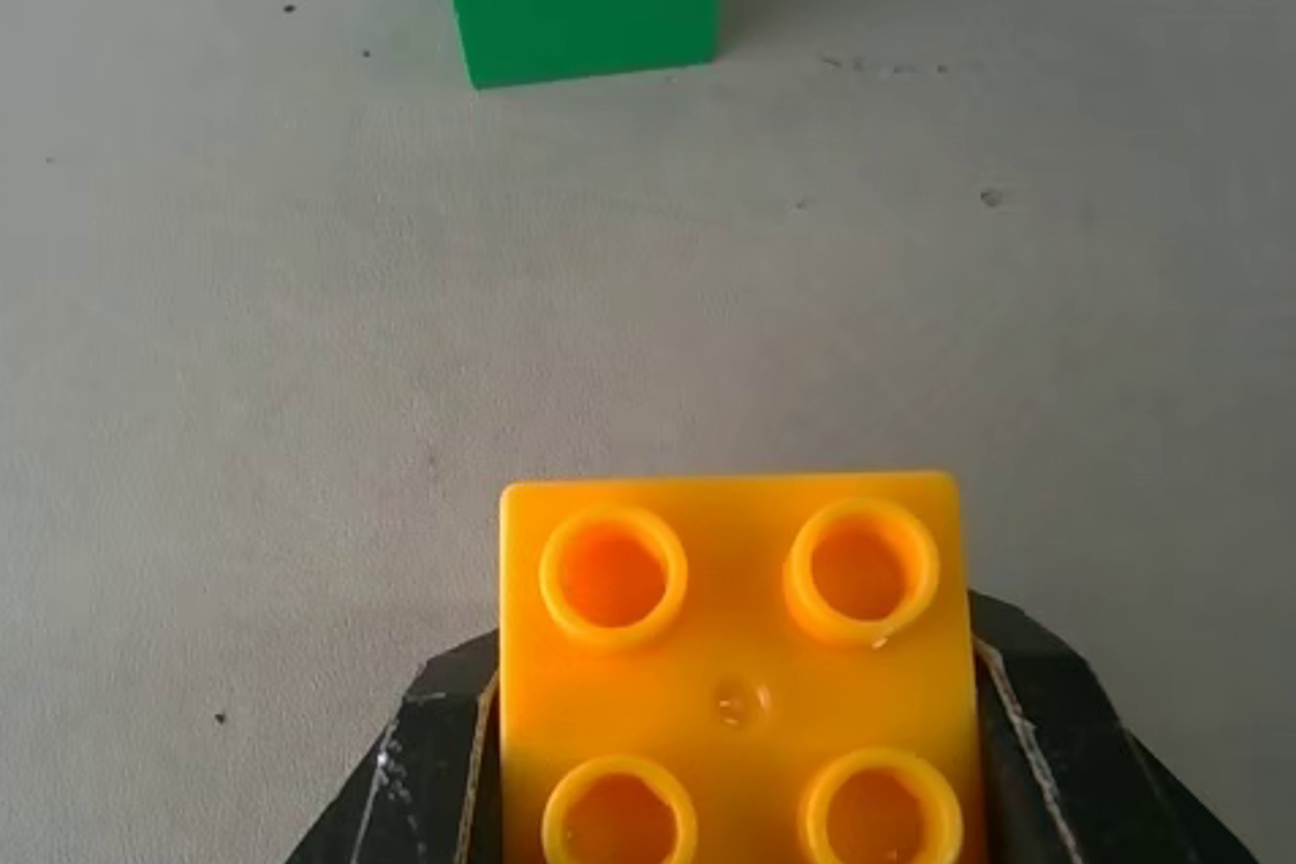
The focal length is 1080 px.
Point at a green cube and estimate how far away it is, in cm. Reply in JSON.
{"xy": [552, 6], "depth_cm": 13.0}
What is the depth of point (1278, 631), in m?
0.090
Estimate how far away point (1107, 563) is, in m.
0.090
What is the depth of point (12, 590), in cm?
11.9
